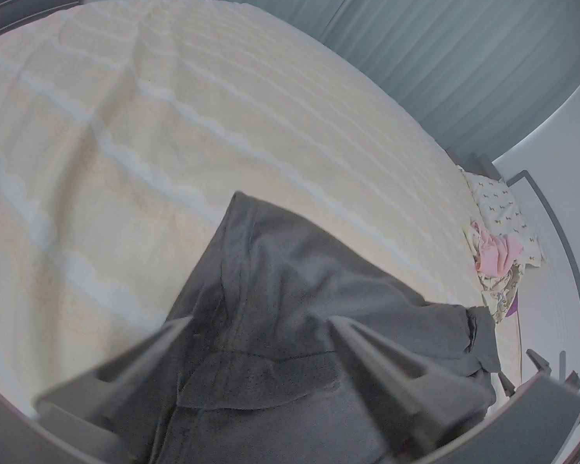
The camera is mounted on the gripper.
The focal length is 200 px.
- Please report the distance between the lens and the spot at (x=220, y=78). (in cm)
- 19.6 cm
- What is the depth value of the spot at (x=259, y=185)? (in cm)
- 15.7 cm
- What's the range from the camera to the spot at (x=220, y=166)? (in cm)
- 14.3 cm
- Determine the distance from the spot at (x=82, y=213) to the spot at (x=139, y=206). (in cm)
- 3.4 cm
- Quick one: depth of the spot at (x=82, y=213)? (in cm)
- 7.6 cm
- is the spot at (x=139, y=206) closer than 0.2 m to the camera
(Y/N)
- Y
